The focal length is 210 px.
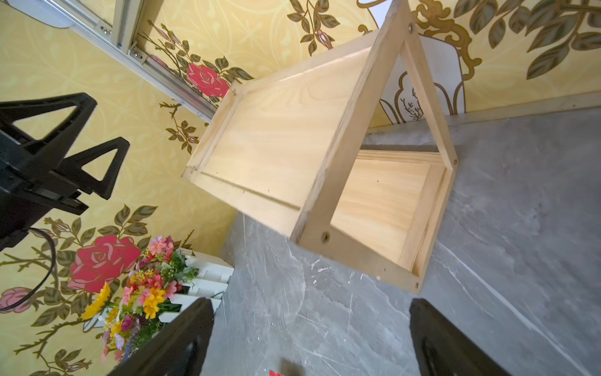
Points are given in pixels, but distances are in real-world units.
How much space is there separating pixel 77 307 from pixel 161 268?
22.1 cm

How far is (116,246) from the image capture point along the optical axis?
1.672 ft

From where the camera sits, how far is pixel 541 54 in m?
0.24

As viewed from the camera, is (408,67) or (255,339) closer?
(408,67)

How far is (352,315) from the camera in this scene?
0.31 metres

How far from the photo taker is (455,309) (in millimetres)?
237

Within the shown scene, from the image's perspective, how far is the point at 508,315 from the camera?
20.9 centimetres

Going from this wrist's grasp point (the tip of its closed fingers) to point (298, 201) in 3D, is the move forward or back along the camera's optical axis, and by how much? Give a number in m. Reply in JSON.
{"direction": "forward", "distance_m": 0.065}

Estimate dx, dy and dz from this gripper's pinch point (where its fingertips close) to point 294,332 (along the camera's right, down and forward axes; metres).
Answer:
(-0.022, 0.176, 0.262)

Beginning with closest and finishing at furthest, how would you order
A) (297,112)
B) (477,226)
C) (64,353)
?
(297,112), (477,226), (64,353)

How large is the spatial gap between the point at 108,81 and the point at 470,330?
0.78 meters

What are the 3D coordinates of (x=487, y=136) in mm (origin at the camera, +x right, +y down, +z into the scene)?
(251, -68, 294)

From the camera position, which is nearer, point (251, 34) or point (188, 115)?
point (251, 34)

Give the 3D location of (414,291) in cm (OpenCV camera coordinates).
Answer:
(12.8, 11.3, 25.0)

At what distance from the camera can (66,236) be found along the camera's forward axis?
1.481 ft

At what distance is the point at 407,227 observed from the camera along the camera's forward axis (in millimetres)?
290

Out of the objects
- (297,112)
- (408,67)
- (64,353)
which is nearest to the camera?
(408,67)

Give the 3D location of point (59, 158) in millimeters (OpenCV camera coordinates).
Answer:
(-230, -26, 196)

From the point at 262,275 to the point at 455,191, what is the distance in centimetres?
38.8

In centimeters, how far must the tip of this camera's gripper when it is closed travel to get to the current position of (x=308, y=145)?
12.5

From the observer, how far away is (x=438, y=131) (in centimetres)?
23.5

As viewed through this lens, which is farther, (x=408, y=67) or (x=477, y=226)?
(x=477, y=226)

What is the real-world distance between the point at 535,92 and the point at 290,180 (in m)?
0.34

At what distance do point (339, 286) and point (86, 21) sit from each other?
690 millimetres

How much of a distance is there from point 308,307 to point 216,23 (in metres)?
0.48

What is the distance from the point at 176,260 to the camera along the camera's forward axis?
470 mm

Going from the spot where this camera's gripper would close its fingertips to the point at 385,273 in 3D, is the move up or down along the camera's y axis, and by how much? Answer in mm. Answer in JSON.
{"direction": "down", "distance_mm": 21}
